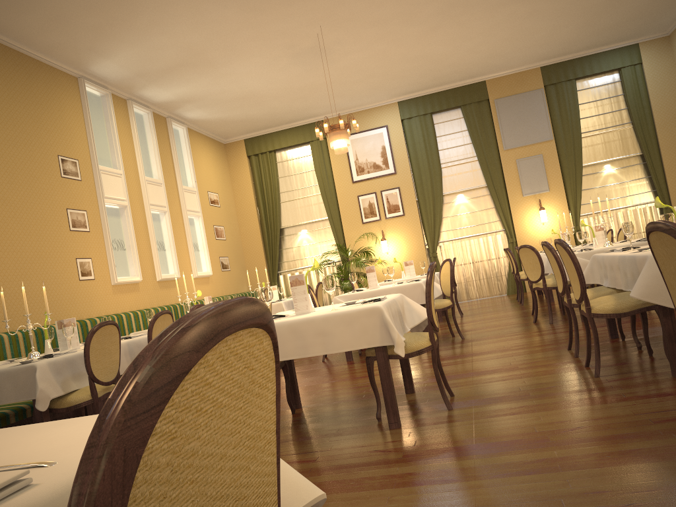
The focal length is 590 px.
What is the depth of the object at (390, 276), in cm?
677.0
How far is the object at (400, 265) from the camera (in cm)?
975.7
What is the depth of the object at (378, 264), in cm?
711.9
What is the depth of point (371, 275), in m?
6.99
